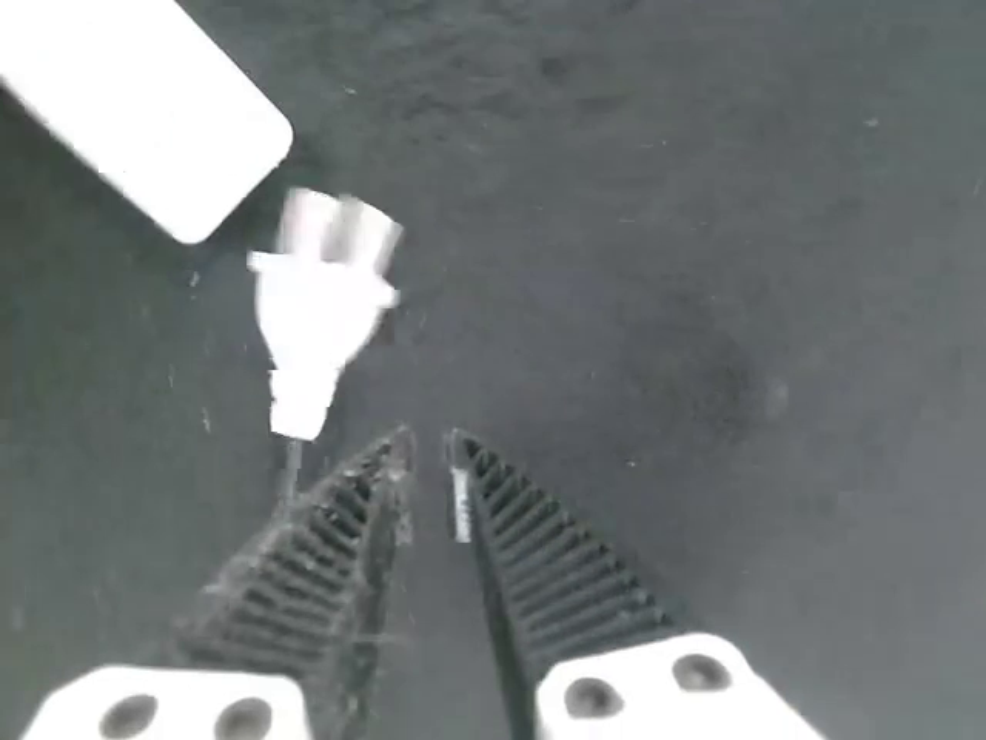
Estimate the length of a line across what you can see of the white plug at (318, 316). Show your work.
True size ~ 2.8 cm
Opposite edges: (258, 280), (365, 344)
Size in the image = sqrt((365 - 258)**2 + (344 - 280)**2) = 125 px
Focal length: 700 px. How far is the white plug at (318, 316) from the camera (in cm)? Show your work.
Distance from the camera = focal length * true size / size in the image = 700 * 2.8 / 125 = 15.7 cm
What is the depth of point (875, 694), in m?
0.257
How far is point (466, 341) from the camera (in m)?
0.174
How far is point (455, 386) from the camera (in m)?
0.176
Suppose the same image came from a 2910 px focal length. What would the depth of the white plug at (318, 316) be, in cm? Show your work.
Distance from the camera = focal length * true size / size in the image = 2910 * 2.8 / 125 = 65.2 cm
